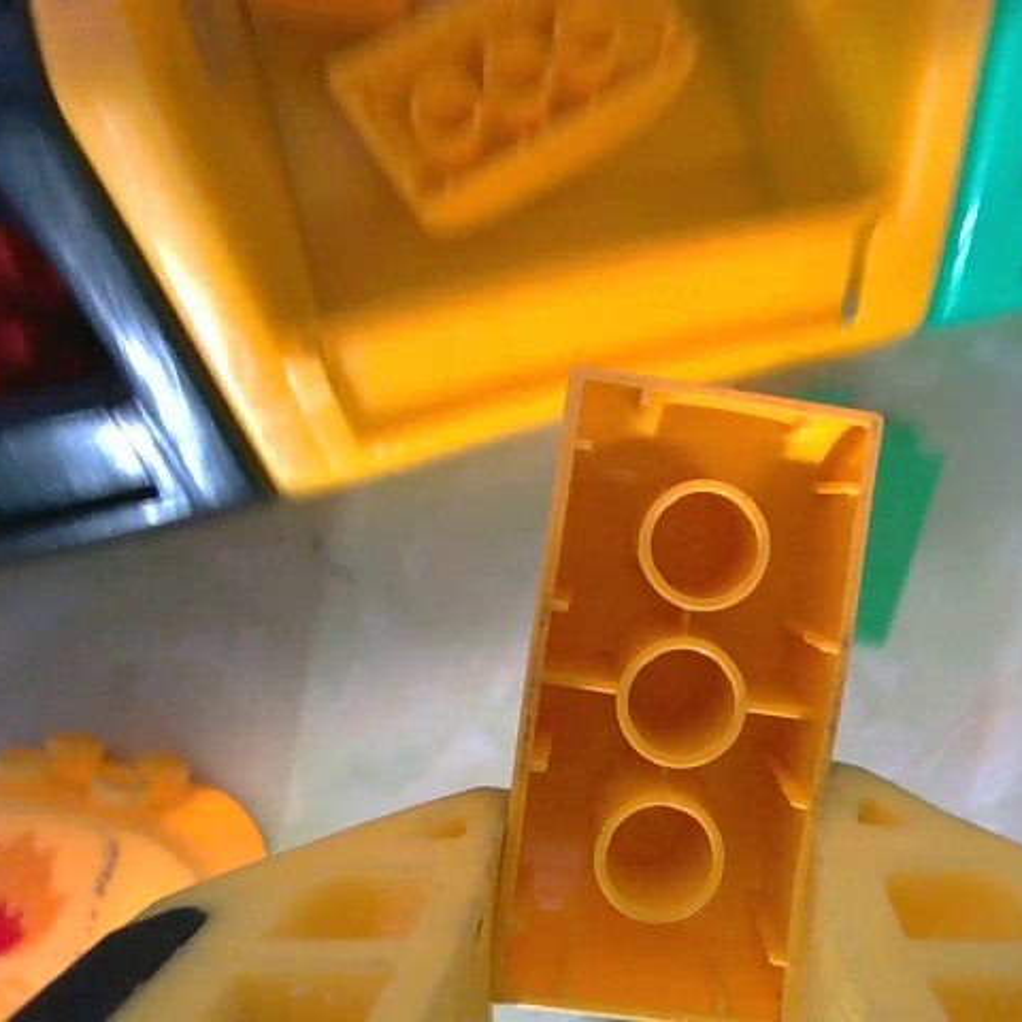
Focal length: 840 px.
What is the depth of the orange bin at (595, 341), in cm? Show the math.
Real size ≈ 12.1 cm
Edges: (139, 246), (940, 246)
Size in pixels = 940 − 139 = 801 px
Depth = focal length × real size ÷ size in pixels = 840 × 12.1 ÷ 801 = 12.7 cm
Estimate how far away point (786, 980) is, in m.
0.076
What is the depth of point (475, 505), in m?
0.174
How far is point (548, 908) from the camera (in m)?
0.083
